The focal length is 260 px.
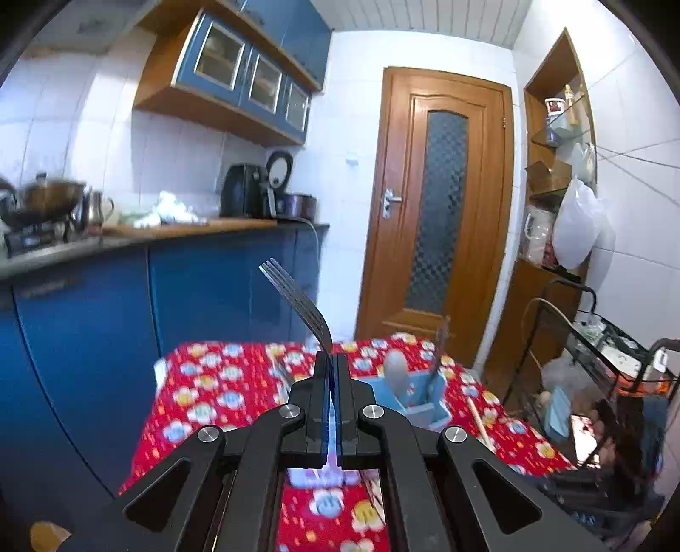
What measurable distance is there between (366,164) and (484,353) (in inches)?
56.08

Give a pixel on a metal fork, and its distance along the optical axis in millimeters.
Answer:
(305, 306), 100 millimeters

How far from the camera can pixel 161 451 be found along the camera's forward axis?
0.737 feet

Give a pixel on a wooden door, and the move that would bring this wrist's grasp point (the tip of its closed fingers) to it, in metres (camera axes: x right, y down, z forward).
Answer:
(441,221), offset (0.638, -0.448, 1.299)

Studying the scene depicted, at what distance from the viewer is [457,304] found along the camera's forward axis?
4.980ft

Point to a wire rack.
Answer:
[597, 345]

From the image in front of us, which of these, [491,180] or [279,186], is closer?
[491,180]

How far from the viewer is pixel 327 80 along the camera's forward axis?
1.385 meters

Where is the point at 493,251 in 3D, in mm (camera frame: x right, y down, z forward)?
(958, -240, 1365)

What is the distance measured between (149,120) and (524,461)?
1547 mm

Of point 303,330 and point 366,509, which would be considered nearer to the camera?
point 366,509

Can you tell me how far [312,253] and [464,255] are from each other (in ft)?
3.020

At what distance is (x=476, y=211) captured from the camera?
1.344 m

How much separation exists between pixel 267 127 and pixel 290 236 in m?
0.626

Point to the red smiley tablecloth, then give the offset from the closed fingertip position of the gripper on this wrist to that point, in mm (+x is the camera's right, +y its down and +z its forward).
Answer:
[213,395], offset (-184, 124, 217)

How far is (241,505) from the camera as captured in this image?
0.040m

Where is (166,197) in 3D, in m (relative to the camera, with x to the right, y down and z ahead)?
(-0.532, -0.296, 0.671)

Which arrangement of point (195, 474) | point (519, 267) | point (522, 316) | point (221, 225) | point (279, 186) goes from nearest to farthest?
point (195, 474)
point (221, 225)
point (522, 316)
point (519, 267)
point (279, 186)

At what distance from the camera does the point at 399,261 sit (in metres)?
1.558

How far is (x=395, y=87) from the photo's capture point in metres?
1.271

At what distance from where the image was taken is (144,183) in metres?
0.856
